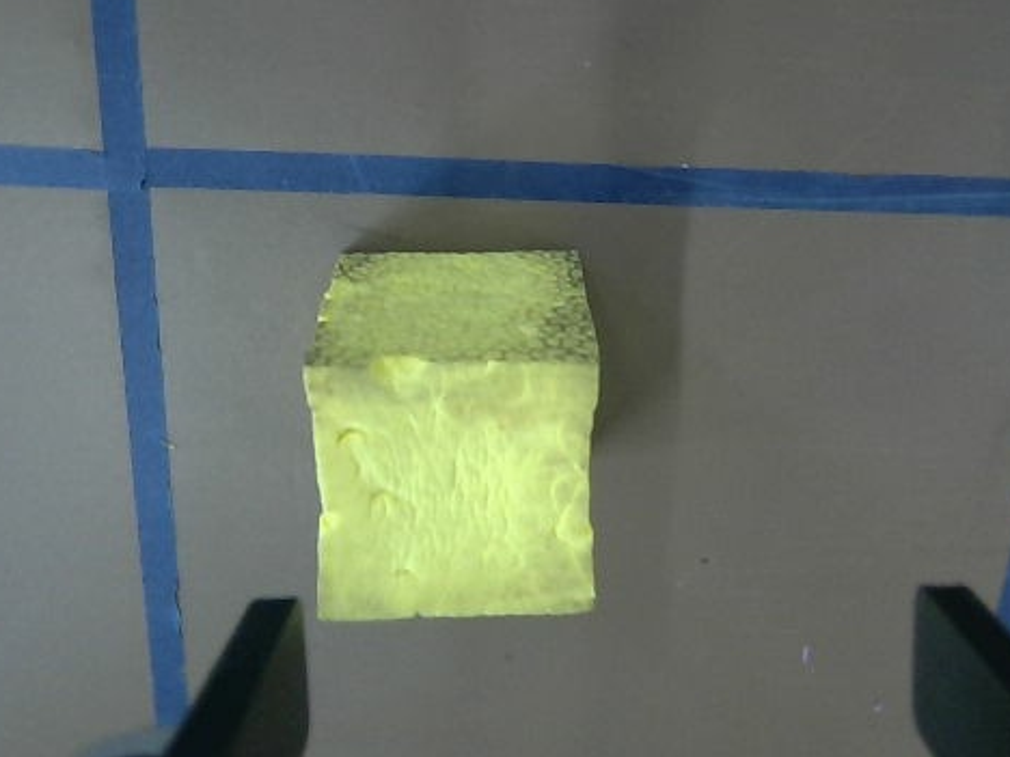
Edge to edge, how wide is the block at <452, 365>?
2.2 in
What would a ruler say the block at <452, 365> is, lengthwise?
3.3 in
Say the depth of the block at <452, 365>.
7.7 in
